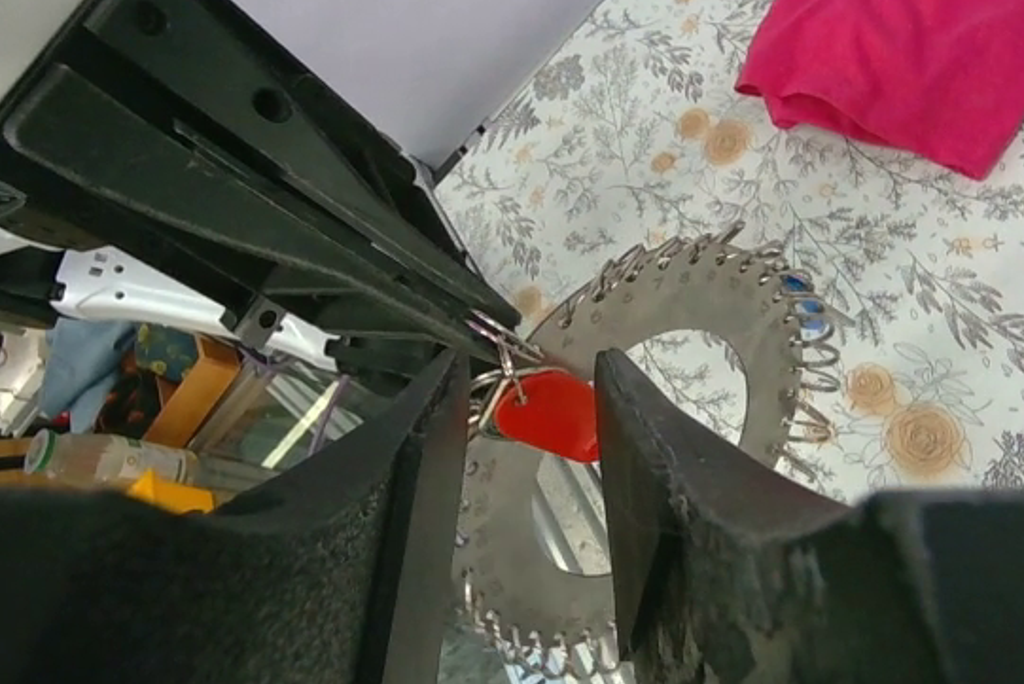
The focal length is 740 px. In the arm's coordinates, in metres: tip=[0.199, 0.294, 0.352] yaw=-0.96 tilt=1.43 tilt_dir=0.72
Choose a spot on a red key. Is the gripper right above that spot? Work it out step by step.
Red key: pixel (553, 419)
Spot straight below the gripper: (946, 561)
Offset right in the picture: about -0.018 m
Offset up in the picture: about -0.001 m
Picture right, in the arm's axes = (cos(yaw), sin(yaw)) = (cos(-0.96), sin(-0.96)) = (0.574, -0.819)
Picture up, in the arm's axes = (-sin(yaw), cos(yaw)) = (0.819, 0.574)
Move = offset right * picture right + offset up * picture up = -0.018 * (0.574, -0.819) + (-0.001) * (0.819, 0.574) = (-0.011, 0.014) m
Goal = tip + move = (0.199, 0.294) + (-0.011, 0.014) = (0.188, 0.308) m
Length of the move = sqrt((-0.011)^2 + 0.014^2) = 0.018 m
Lined up (within 0.02 m)? 0.018 < 0.02, so yes
